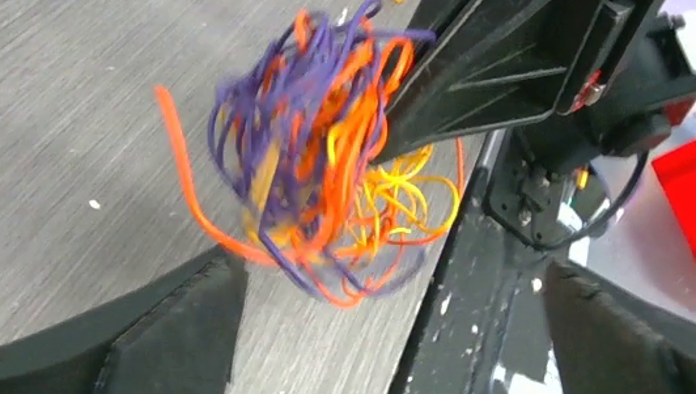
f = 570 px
Find the distance between the point at (x=680, y=193) and the camera. Measure in millimeters. A rough figure will do. Just the number.
=> 577
I want to know how far the point at (x=313, y=316) is from the camera. Measure in millimeters. A rough figure will do. Just the number.
=> 330
How far does the point at (x=179, y=312) lie from the point of view of this shot, in millimeters? A rough figure will do. Just the number.
=> 108
How far off is the point at (x=313, y=316) from the point at (x=347, y=18), in millimeters? A rough figure will do. Just the number.
=> 236
Depth difference? the point at (x=347, y=18) vs. the point at (x=293, y=127). Measure in millimeters. A rough figure will do. Just the number.
=> 295
Looking at this photo, what's the depth of the point at (x=444, y=240), in millimeters? A rough figure will do. Just the number.
=> 405
the depth at the point at (x=151, y=320), in millimeters? A rough figure will do. Just the number.
=> 98
For the log: distance between the point at (x=444, y=240) and the point at (x=151, y=320), in millimeters? A rough figure will do. Just the number.
=> 324
